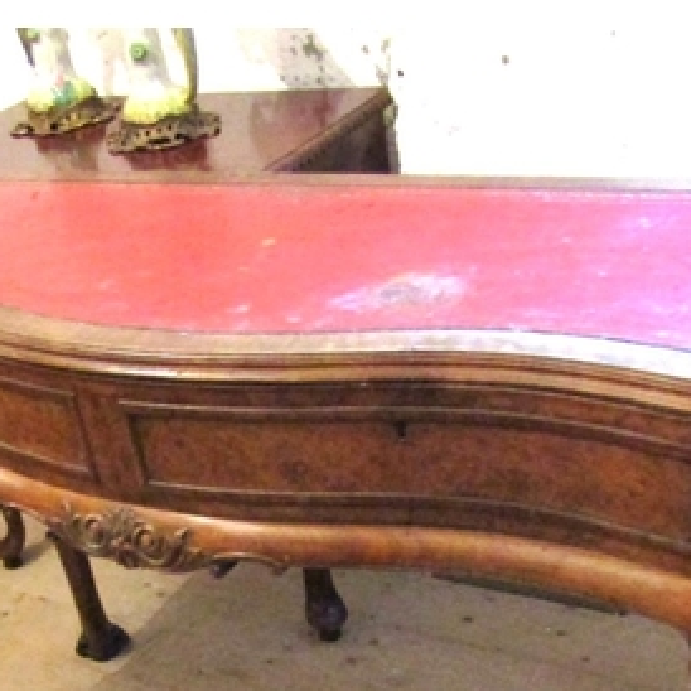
Operator: Camera-wise, the dark wood table top located at (89,155) or the carved shell motif located at (134,540), which is closer?
Robot: The carved shell motif is closer.
